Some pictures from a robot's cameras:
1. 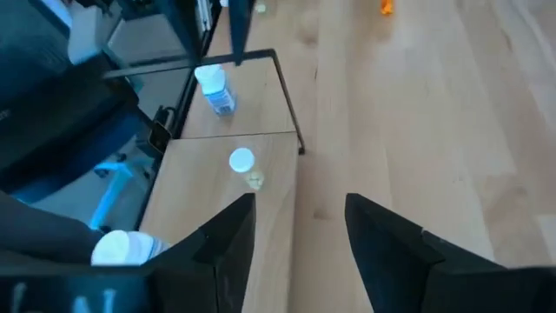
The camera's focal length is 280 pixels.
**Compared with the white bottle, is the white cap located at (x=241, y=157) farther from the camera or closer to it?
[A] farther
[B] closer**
B

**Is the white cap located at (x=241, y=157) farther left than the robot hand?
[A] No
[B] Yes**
B

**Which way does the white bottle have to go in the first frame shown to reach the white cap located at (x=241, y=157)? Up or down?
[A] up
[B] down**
B

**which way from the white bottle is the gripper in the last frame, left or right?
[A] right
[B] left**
A

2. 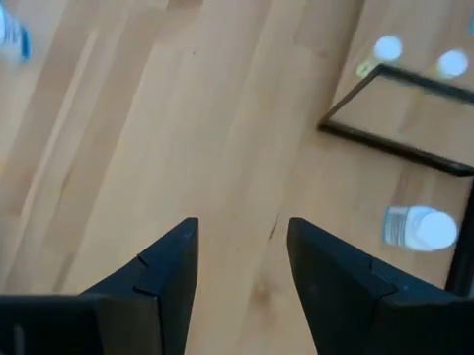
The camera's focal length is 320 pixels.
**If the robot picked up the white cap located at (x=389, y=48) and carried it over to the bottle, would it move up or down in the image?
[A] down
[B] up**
A

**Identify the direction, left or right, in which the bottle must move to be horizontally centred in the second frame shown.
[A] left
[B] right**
A

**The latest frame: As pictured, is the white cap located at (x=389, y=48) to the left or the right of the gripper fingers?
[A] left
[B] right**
B

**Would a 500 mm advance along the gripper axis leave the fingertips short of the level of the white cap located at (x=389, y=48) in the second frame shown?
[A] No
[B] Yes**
A

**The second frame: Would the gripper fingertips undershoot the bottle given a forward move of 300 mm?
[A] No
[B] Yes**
A

